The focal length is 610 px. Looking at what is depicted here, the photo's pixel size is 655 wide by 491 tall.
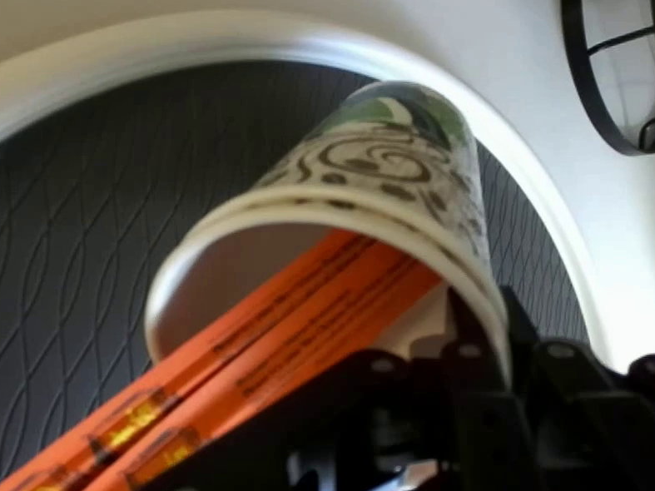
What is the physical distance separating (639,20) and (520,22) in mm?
147

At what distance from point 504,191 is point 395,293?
197 millimetres

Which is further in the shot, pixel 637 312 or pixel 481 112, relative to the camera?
pixel 637 312

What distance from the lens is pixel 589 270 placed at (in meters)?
0.370

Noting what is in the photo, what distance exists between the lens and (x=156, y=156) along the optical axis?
0.684 feet

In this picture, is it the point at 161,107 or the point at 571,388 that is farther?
the point at 161,107

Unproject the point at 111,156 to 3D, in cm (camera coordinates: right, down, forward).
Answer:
(-6.8, -2.8, 19.9)

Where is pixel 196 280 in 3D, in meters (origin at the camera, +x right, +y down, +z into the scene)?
(-0.035, 0.010, 0.168)

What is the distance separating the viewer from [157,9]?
0.231 metres

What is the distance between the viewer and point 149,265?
8.05 inches

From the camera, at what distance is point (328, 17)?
11.07 inches

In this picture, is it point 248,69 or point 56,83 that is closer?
point 56,83

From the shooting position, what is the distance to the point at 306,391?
0.372 ft

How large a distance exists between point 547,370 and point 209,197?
13.8 centimetres

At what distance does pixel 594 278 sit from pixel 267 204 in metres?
0.296

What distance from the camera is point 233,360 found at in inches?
5.68

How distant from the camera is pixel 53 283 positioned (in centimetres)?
18.6

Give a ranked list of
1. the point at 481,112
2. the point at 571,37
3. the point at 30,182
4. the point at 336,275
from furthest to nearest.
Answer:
the point at 571,37
the point at 481,112
the point at 30,182
the point at 336,275

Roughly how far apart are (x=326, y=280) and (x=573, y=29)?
1.101 ft

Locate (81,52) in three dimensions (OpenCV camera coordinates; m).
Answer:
(-0.076, -0.060, 0.197)

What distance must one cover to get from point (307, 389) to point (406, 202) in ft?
0.166

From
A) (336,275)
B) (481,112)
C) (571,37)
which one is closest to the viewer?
(336,275)

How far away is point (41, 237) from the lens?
0.184 m
